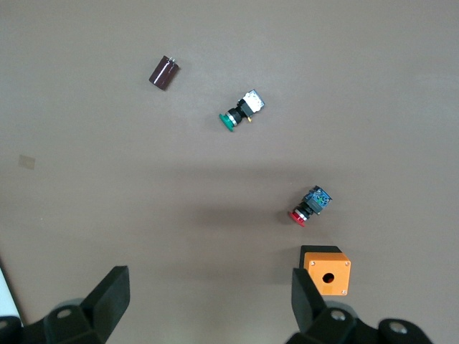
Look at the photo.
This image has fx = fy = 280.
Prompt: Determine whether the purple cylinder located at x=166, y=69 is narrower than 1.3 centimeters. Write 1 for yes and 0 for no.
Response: 0

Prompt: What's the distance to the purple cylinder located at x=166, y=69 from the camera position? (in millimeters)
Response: The distance between the lens and the purple cylinder located at x=166, y=69 is 475 millimeters.

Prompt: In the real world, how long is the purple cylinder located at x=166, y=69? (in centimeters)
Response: In the real world, the longest dimension of the purple cylinder located at x=166, y=69 is about 5.4 centimeters.

